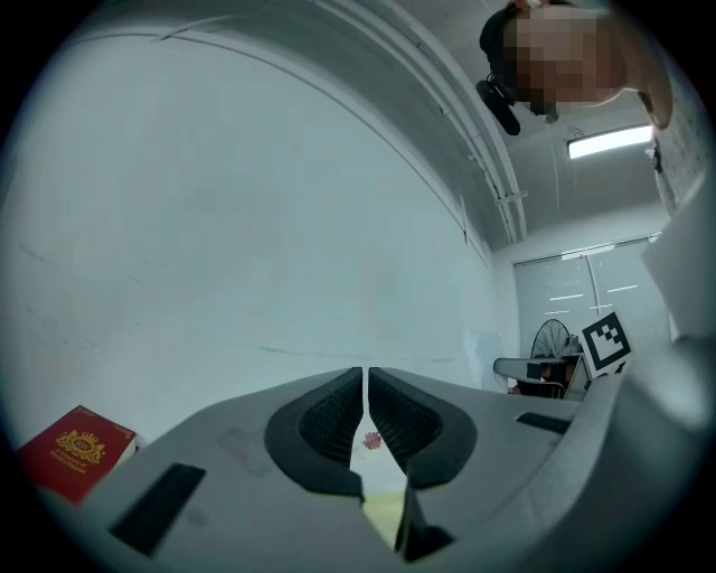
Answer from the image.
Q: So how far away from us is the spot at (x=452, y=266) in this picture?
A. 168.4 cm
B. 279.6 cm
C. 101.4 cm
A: C
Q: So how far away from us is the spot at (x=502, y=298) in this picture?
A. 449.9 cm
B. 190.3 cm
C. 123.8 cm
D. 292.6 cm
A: B
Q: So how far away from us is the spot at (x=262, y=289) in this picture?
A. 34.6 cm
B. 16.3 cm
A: A
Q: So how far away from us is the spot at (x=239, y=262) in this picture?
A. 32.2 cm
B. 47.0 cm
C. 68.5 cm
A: A
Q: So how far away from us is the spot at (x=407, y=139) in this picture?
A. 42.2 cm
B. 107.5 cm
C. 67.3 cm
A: B
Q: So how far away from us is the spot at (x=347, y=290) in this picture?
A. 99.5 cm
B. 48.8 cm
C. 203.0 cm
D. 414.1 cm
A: B
